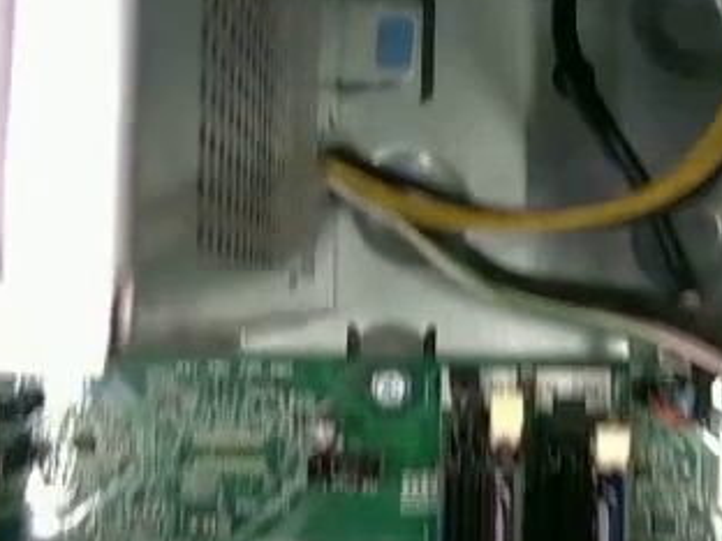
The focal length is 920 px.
### Now find how far the point at (251, 477) is from the point at (517, 89). Answer in m.
approx 0.105 m

### Estimate the camera's range to the point at (720, 366). Answer in m.
Approximately 0.188 m.

### Tell me the distance from the viewpoint to the point at (517, 89). Answer in m.
The point at (517, 89) sits about 0.210 m away.

### Tell me how far into the scene the point at (251, 477) sits, measured from the camera. Answer in m.
0.200 m.

### For this image, determine the depth of the point at (84, 509). Answer in m.
Roughly 0.201 m from the viewpoint.

